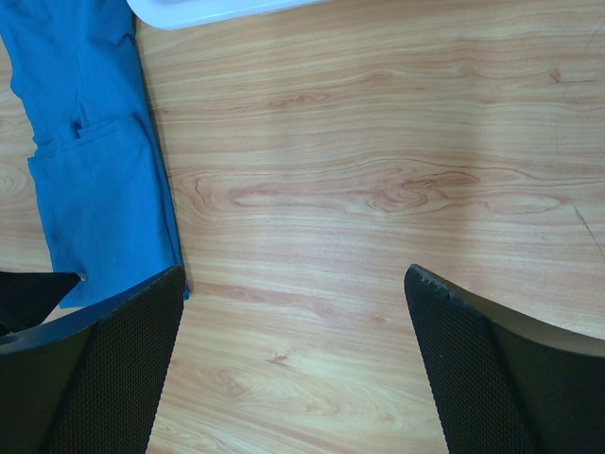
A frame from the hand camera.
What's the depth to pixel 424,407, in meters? approximately 0.300 meters
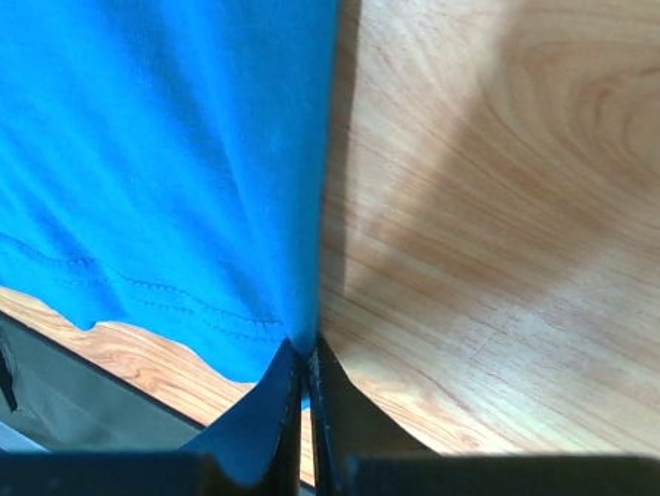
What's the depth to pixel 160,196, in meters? approximately 0.131 meters
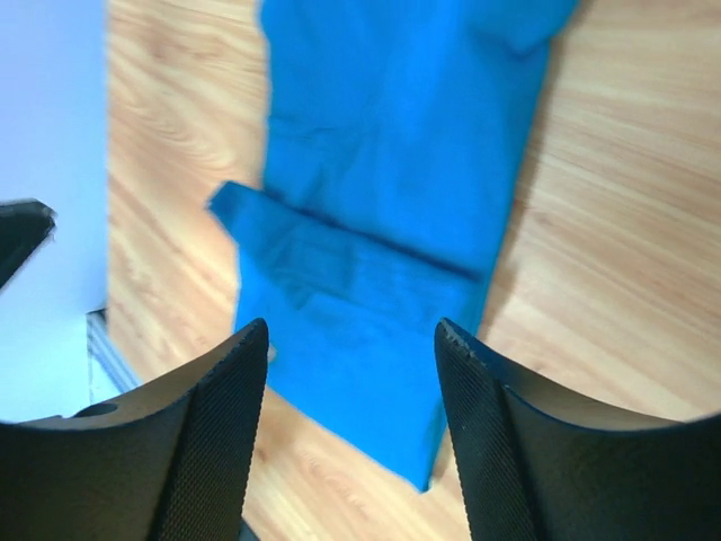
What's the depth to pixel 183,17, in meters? approximately 0.356 meters
